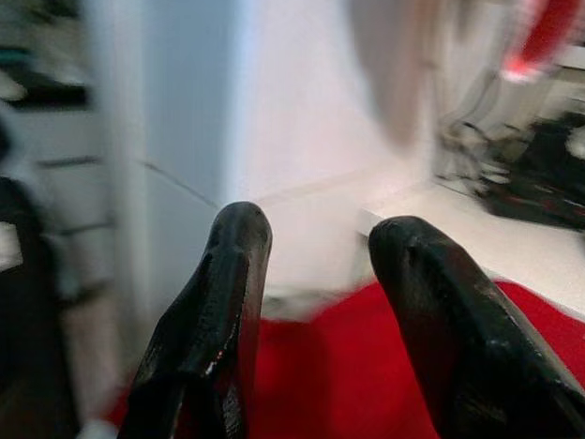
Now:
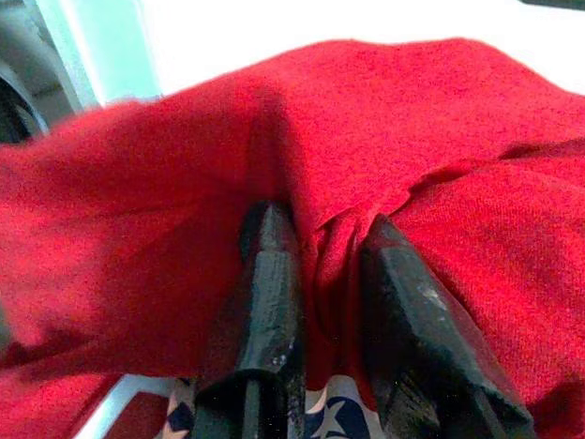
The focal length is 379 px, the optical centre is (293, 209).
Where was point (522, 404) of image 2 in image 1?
on the gripper
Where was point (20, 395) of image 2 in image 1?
out of view
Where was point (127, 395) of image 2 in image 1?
out of view
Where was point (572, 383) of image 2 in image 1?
out of view
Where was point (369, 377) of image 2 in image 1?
on the gripper
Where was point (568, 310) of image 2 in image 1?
out of view
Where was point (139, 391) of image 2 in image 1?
out of view
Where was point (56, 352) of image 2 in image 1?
out of view
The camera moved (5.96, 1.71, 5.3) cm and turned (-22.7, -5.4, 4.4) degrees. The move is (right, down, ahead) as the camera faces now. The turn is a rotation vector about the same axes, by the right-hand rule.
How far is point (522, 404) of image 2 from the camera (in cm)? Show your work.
Match in image 1: it moves with the camera, so can't triangulate
Estimated depth ≈ 5.6 cm
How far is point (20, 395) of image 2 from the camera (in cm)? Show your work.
Match in image 1: out of view, so can't triangulate
Estimated depth ≈ 10.5 cm
